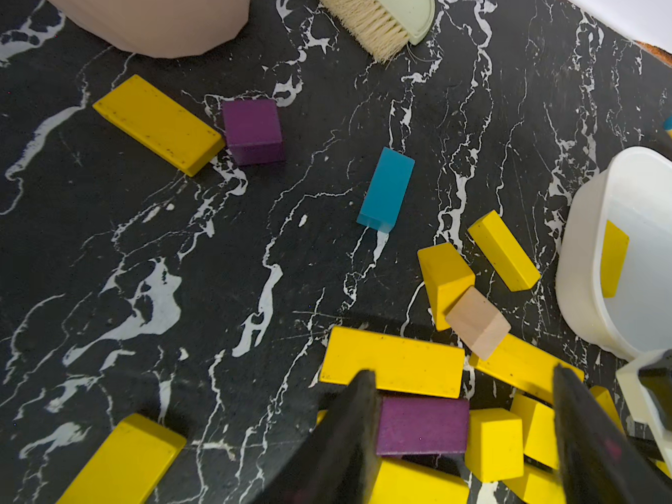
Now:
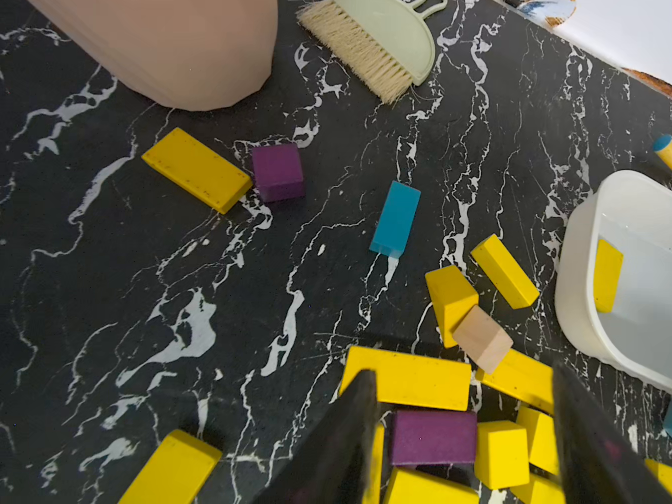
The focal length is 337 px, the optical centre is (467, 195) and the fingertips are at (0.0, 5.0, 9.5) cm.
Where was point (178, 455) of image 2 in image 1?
[133, 442]
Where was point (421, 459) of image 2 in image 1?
[407, 448]
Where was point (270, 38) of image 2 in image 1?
out of view
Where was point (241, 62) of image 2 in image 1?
[214, 6]
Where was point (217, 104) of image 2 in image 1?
[185, 51]
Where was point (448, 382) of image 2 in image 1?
[440, 367]
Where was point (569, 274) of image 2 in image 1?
[572, 256]
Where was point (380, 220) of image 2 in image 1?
[368, 191]
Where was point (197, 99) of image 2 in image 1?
[162, 44]
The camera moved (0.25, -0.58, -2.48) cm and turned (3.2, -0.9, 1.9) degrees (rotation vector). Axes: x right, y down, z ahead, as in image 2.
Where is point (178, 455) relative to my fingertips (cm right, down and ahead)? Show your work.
In image 1: (133, 442)
Lens distortion: small
Corrected for the turn = (133, 442) rotated by (-3.2, 0.9, -1.9) degrees = (138, 479)
Parallax in x = 138 − 178 = -40 px
Pixels from centre = 138 − 467 = -329 px
Depth = (focal length × move right − pixels from centre × move ahead) / parallax = (337 × 0.25 − (-329) × (-2.48)) / (-40) = (84.25 − 815.92) / (-40) = -731.67 / (-40) = 18.3 cm
Right of the camera ≈ -15.7 cm
Down from the camera ≈ 13.3 cm
Offset = (right, down, depth) − fingertips = (-15.7, 13.3, 18.3) − (0.0, 5.0, 9.5) = (-15.7, 8.3, 8.8) cm
Between the fingers? no
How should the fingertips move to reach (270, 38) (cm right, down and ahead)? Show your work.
In image 1: out of view, so can't triangulate
Depth by eye ≈ 24.0 cm
Right of the camera ≈ -14.0 cm
Down from the camera ≈ -10.5 cm
Offset = (right, down, depth) − fingertips = (-14.0, -10.5, 24.0) − (0.0, 5.0, 9.5) = (-14.0, -15.5, 14.5) cm
Between the fingers? no
